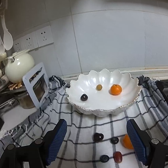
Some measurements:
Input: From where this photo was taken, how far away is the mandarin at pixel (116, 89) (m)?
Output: About 0.417 meters.
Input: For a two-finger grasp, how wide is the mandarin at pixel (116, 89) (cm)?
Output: About 4.8 centimeters.
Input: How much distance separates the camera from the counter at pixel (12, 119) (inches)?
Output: About 15.1 inches.
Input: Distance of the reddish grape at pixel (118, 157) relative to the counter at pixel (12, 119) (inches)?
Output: About 19.5 inches.
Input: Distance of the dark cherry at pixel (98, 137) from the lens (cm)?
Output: About 26.9 centimeters.
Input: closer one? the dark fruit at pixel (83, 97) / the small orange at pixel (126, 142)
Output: The small orange.
